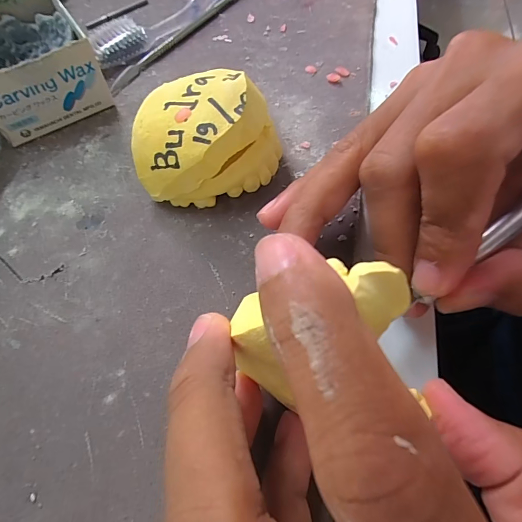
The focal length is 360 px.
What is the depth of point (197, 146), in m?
0.134
